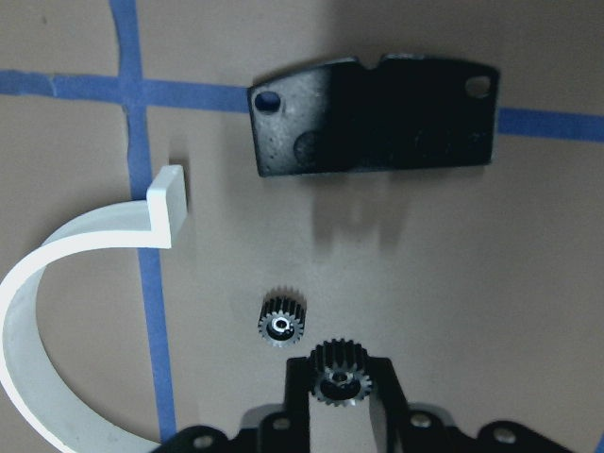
**camera to the brown paper counter located at column 490, row 283 distance pls**
about 196 millimetres

**Give the depth of point column 286, row 383 relative to the camera.**
about 139 millimetres

**depth from camera for the small black toothed bearing gear located at column 339, row 381**
about 151 millimetres

**For my depth test, please say which of the flat black rectangular plate located at column 373, row 117 and point column 318, row 280 is the farther object.**
point column 318, row 280

**Tell me the distance from the viewpoint to point column 1, row 171.**
about 185 millimetres

**How far is the small black toothed bearing gear located at column 339, row 381 to point column 1, row 171?**
about 164 millimetres

